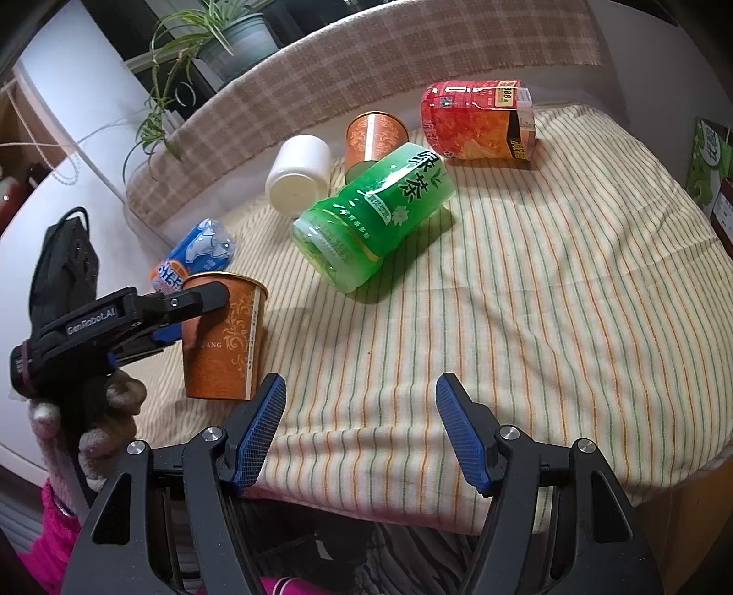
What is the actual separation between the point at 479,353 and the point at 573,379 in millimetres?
56

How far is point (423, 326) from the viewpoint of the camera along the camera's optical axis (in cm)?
17.0

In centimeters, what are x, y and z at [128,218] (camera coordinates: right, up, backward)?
(-54.8, 20.2, -46.9)

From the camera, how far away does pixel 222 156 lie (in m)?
0.389

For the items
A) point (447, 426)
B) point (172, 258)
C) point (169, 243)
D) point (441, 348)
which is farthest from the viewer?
point (169, 243)

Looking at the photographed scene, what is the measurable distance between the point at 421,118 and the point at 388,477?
0.906 feet

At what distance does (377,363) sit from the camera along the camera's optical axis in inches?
6.67

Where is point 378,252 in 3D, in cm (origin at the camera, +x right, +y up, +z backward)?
(1.1, 3.3, -18.1)

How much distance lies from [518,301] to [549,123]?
240 millimetres

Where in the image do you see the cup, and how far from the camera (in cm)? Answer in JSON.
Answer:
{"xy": [227, 341], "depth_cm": 16.8}

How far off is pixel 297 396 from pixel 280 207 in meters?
0.206

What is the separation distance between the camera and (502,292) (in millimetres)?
156

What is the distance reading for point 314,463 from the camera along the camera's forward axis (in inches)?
5.75

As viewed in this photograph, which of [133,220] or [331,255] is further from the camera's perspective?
[133,220]

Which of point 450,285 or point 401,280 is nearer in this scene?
point 450,285

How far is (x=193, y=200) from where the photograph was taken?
1.537ft

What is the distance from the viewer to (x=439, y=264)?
18.9cm

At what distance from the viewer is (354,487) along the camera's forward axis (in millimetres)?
129
